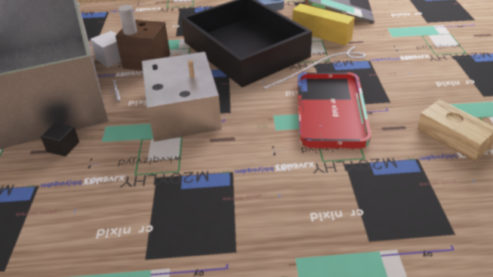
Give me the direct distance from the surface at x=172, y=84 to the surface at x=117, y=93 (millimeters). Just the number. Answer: 140
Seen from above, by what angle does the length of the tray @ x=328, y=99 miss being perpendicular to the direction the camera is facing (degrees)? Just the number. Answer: 86
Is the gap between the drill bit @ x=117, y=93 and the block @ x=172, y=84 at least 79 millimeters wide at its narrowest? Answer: no
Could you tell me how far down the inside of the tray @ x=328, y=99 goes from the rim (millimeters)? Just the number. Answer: 10
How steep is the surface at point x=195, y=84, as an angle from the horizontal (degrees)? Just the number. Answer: 0
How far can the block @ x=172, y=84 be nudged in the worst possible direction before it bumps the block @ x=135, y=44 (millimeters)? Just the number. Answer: 63
